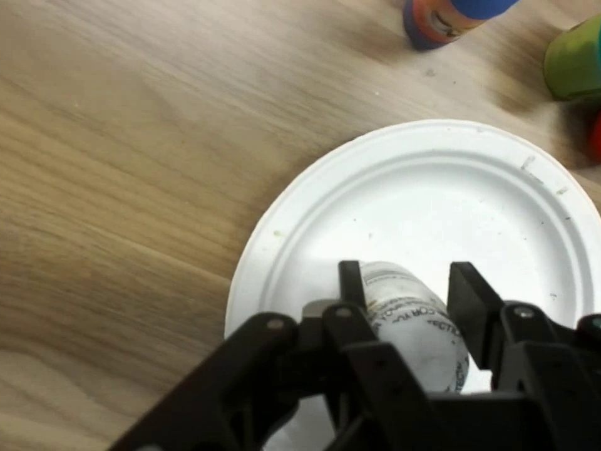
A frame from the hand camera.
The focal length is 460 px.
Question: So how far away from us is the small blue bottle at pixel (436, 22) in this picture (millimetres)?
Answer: 205 mm

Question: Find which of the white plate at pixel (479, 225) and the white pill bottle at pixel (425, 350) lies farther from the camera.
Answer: the white plate

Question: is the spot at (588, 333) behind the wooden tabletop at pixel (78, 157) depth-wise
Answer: no

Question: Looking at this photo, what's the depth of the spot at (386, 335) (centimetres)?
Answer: 15.5 cm

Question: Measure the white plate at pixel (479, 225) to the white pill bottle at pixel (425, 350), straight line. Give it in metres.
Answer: 0.122 m

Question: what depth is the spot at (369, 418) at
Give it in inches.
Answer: 3.2 in

